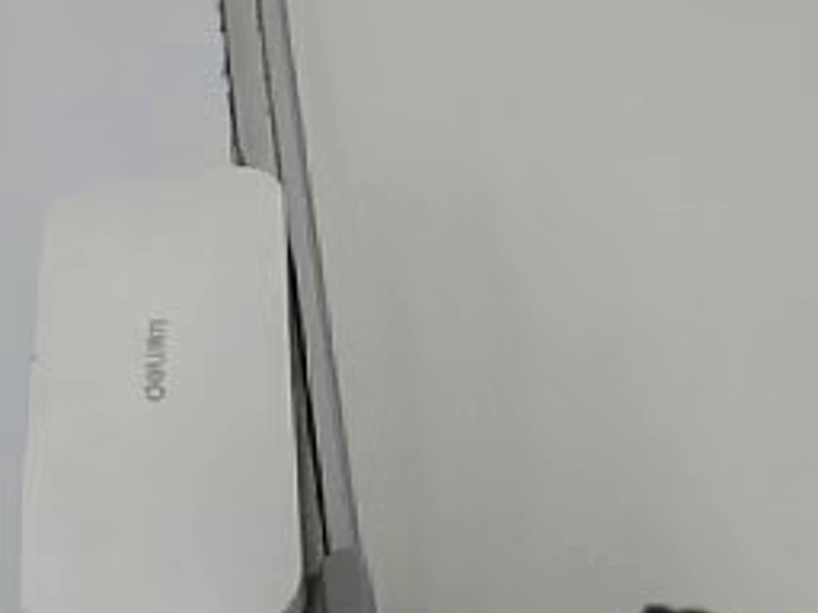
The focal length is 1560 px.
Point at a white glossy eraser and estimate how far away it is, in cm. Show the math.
Position in the image: (161, 483)
Edge pixels: (31, 426), (292, 413)
Size in pixels = √((292 − 31)² + (426 − 413)²) = 261 px
Actual size ≈ 6.4 cm
Depth = focal length × actual size / size in pixels = 1560 × 6.4 / 261 = 38.3 cm
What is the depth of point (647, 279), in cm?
40.1
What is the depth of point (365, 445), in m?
0.383
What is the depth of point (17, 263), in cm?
42.3
